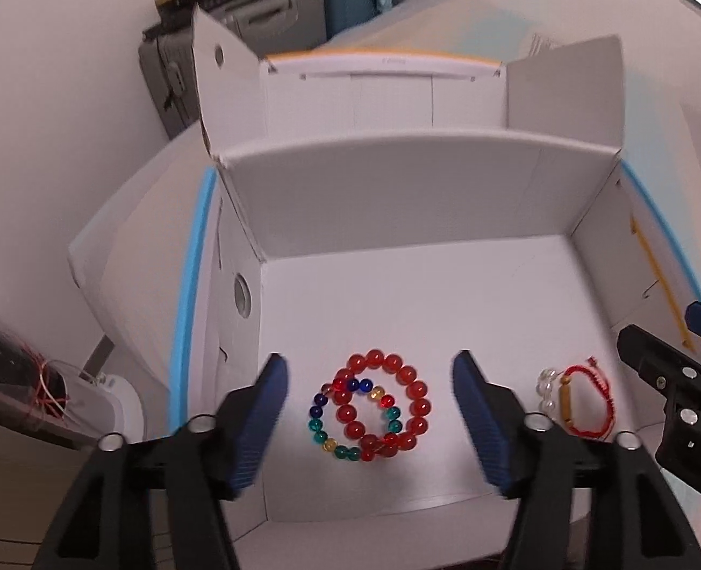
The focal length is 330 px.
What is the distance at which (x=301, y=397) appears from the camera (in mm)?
233

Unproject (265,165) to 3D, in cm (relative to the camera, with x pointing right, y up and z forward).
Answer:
(-5.6, 7.7, 20.2)

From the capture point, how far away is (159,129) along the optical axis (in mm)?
701

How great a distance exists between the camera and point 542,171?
0.222m

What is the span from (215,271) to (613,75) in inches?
14.18

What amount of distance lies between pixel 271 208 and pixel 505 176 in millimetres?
181

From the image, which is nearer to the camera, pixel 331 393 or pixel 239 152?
pixel 239 152

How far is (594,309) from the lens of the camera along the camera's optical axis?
0.253m

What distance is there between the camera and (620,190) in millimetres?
208

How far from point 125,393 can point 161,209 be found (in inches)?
27.07

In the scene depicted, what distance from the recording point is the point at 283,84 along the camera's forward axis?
357 millimetres

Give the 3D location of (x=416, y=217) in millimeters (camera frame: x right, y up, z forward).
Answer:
(53, 55, 263)

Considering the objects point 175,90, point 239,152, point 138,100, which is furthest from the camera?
point 138,100

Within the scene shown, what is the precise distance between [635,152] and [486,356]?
0.745 ft

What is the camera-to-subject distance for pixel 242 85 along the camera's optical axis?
0.880 feet

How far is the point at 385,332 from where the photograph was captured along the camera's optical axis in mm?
256

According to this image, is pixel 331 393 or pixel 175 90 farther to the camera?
pixel 175 90

